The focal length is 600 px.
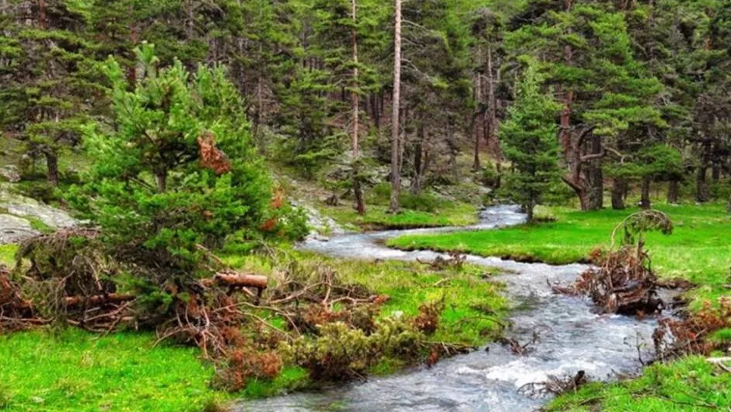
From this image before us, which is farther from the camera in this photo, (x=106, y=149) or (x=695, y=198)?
(x=695, y=198)

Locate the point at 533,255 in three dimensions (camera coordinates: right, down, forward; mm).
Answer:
(8138, 2420, 29738)

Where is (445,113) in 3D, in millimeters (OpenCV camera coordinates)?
(7788, -9089, 59547)

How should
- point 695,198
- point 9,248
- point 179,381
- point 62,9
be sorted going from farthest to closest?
point 695,198, point 62,9, point 9,248, point 179,381

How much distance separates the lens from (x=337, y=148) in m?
46.7

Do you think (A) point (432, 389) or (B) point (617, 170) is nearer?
(A) point (432, 389)

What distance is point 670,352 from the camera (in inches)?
540

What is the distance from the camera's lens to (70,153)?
46705 mm

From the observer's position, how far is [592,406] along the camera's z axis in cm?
1000

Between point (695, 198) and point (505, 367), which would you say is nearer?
point (505, 367)

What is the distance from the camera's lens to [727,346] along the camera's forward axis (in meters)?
13.3

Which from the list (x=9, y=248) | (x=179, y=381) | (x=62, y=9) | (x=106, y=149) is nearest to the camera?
(x=179, y=381)

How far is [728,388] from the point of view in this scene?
9333mm

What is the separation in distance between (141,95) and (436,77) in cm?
3912

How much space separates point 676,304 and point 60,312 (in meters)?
18.3

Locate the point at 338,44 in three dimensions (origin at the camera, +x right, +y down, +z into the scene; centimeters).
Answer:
(-215, -1280, 4787)

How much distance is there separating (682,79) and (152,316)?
161ft

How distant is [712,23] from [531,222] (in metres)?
29.3

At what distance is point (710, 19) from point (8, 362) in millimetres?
61824

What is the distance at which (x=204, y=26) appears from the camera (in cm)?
5380

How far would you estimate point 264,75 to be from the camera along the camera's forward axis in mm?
56861

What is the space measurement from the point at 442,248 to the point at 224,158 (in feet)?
62.2

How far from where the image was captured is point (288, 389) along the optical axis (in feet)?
41.6
